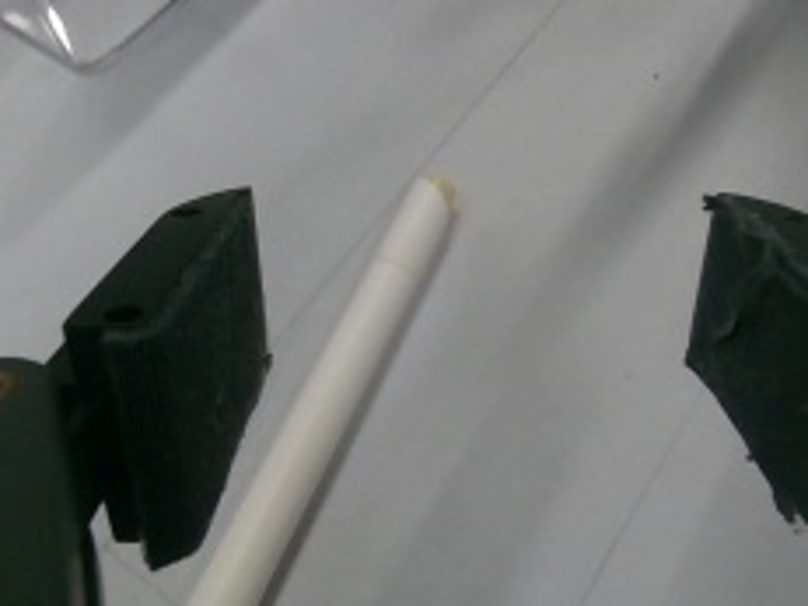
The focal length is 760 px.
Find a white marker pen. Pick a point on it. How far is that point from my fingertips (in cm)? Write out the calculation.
Where the fingertips would meet: at (463, 286), depth ~ 10.8 cm
White marker pen: at (313, 425), depth ~ 17.0 cm
Ahead = object depth - fingertip depth = 17.0 - 10.8 = 6.2 cm
Right of the fingertips ~ -3.1 cm
Down from the fingertips ~ 2.8 cm
Distance = sqrt(ahead**2 + right**2 + down**2) = sqrt(6.2**2 + (-3.1)**2 + 2.8**2) = 7.5 cm
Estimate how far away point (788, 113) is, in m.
0.209
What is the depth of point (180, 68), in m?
0.233
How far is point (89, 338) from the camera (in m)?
0.078
